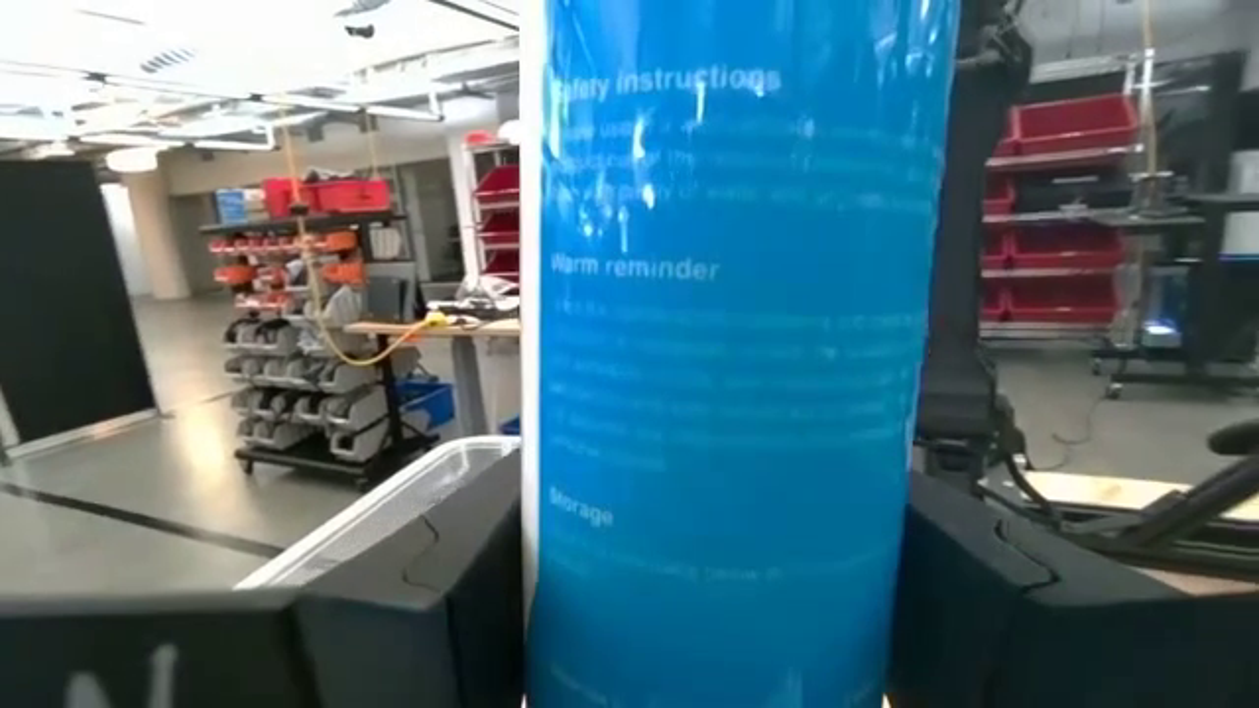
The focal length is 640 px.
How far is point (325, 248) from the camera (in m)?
2.677
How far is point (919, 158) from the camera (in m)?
0.065
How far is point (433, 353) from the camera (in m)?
3.534
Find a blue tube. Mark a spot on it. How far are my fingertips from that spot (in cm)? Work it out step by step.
Where the fingertips would meet: pixel (693, 471), depth: about 11.0 cm
Blue tube: pixel (744, 117), depth: about 5.9 cm
Ahead = object depth - fingertip depth = 5.9 - 11.0 = -5.1 cm
Right of the fingertips: about 0.0 cm
Down from the fingertips: about -4.2 cm
Distance = sqrt(ahead^2 + right^2 + down^2) = sqrt((-5.1)^2 + 0.0^2 + (-4.2)^2) = 6.6 cm
